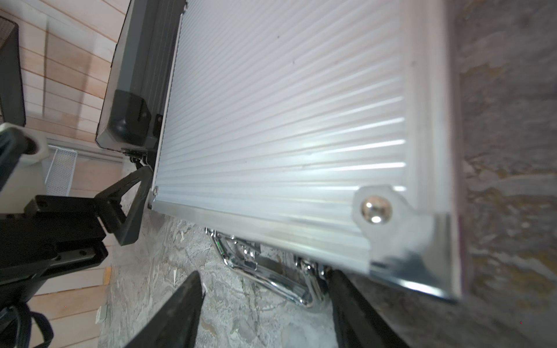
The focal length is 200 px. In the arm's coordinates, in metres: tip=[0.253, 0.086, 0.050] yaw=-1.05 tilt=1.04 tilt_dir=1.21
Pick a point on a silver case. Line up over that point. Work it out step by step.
Silver case: at (286, 121)
Spot straight below the gripper: (312, 272)
Offset right in the picture ≈ 0.028 m (measured parallel to the ground, though from here the point appears left of the landing spot)
Offset up in the picture ≈ 0.063 m
Picture right, in the arm's axes = (cos(yaw), sin(yaw)) = (cos(-1.05), sin(-1.05)) = (0.498, -0.867)
Picture up, in the arm's axes = (-sin(yaw), cos(yaw)) = (0.867, 0.498)
Move = offset right × picture right + offset up × picture up = 0.028 × (0.498, -0.867) + 0.063 × (0.867, 0.498) = (0.069, 0.007) m
New position = tip + move = (0.253, 0.086) + (0.069, 0.007) = (0.322, 0.093) m
Length of the move = √(0.069² + 0.007²) = 0.069 m
Already lined up (within 0.02 m)? 0.069 ≥ 0.02, so no
